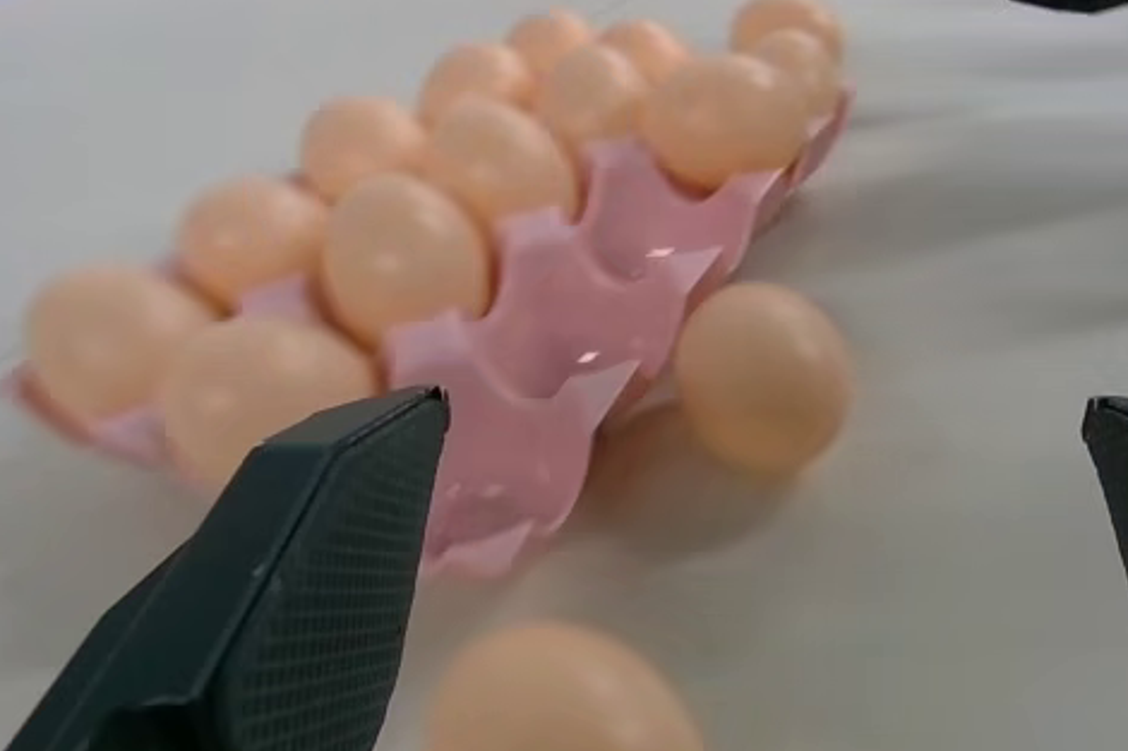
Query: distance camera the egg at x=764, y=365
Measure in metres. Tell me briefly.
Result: From the lens, the egg at x=764, y=365 is about 0.220 m away.
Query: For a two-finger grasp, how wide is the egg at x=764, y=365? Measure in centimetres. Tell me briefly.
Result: For the egg at x=764, y=365, the width is 4.6 cm.
